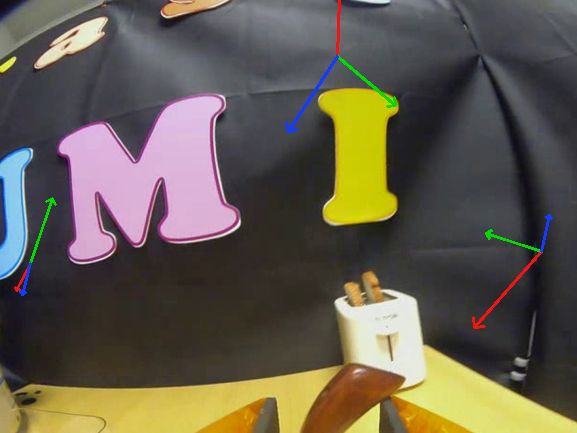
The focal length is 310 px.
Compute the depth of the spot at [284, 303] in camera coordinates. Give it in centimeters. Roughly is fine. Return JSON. {"answer_cm": 55}
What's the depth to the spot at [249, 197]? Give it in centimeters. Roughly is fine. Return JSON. {"answer_cm": 53}
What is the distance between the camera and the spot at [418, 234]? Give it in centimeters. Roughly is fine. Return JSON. {"answer_cm": 55}
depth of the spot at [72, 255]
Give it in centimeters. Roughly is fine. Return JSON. {"answer_cm": 49}
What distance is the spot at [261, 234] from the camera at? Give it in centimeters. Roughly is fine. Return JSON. {"answer_cm": 54}
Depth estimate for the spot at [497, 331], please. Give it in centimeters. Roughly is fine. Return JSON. {"answer_cm": 48}
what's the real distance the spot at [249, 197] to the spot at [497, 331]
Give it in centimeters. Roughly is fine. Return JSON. {"answer_cm": 59}
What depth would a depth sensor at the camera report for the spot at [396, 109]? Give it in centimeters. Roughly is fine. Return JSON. {"answer_cm": 54}
